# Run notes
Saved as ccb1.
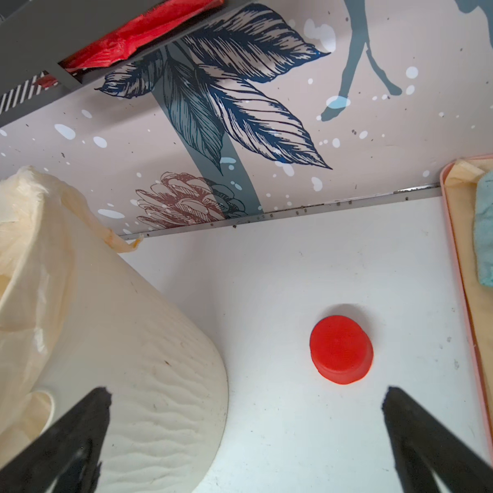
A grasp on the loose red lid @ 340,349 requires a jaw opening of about three inches.
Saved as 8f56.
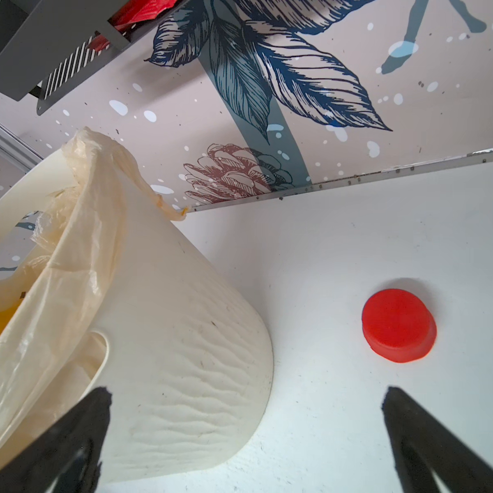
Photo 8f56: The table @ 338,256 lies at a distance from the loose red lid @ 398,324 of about five inches.
